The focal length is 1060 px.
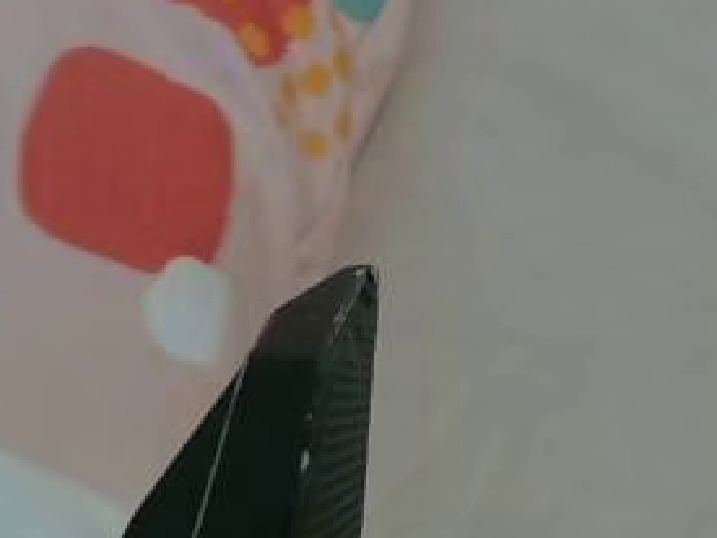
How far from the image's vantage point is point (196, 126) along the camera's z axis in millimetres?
288

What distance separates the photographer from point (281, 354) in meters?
0.090

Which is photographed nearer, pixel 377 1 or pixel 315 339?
pixel 315 339

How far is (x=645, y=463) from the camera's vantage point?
23.2cm

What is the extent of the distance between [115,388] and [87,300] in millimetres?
22

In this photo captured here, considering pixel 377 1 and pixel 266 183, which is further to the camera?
pixel 377 1

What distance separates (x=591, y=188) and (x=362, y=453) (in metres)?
0.205

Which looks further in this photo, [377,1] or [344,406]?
[377,1]

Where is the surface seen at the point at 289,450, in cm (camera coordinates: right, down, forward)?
(-0.5, 1.3, 8.1)

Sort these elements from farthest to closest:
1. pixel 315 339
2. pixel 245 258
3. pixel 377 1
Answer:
pixel 377 1 → pixel 245 258 → pixel 315 339

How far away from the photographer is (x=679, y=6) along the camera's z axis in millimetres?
331

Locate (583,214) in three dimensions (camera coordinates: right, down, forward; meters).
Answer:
(0.063, -0.015, 0.286)

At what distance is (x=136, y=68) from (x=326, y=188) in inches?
2.65

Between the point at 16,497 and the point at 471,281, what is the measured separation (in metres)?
0.121

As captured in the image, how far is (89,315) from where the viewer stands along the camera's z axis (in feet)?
0.809

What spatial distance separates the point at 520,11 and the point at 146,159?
14.6 centimetres

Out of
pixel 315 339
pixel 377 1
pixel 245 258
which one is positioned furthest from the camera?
pixel 377 1

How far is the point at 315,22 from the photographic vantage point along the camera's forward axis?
0.345 m

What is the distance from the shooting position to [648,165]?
290mm

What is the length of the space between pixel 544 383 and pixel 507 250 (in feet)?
0.148

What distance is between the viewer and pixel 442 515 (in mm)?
240

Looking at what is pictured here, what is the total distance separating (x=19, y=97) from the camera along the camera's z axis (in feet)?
0.858

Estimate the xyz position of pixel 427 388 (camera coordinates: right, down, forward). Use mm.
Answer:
(18, 29, 263)
